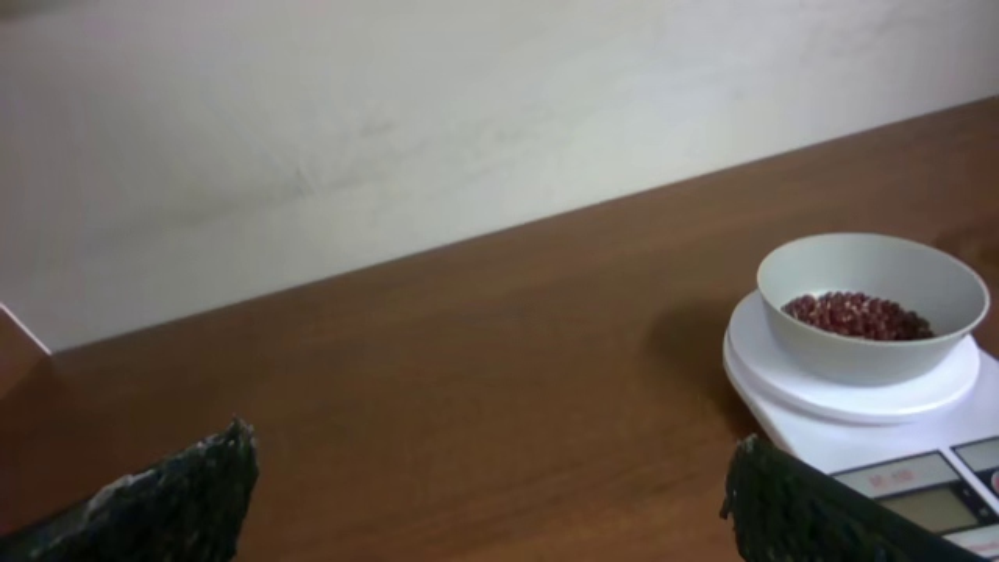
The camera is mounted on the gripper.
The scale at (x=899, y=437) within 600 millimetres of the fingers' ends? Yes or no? Yes
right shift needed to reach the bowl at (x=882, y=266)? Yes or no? Yes
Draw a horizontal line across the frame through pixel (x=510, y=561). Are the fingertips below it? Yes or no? No
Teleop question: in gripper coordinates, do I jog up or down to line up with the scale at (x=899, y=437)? down
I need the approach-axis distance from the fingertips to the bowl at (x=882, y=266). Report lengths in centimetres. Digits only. 25.4
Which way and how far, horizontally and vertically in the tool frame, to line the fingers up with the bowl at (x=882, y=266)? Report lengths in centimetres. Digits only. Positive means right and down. (27.1, 7.4)
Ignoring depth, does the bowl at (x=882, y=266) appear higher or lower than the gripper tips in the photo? Higher
